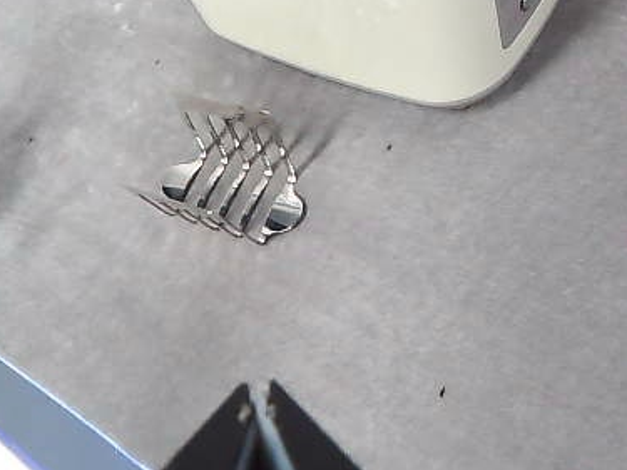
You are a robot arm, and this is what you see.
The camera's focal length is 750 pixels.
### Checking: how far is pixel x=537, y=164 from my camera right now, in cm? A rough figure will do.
46 centimetres, roughly.

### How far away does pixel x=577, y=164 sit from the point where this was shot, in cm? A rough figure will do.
Approximately 45 centimetres.

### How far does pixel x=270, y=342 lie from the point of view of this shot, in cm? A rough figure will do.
Close to 47 centimetres.

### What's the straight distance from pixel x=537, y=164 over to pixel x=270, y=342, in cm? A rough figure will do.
Somewhere around 19 centimetres.

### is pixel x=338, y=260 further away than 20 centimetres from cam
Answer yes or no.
yes

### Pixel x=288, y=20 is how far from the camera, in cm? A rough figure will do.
Somewhere near 47 centimetres.

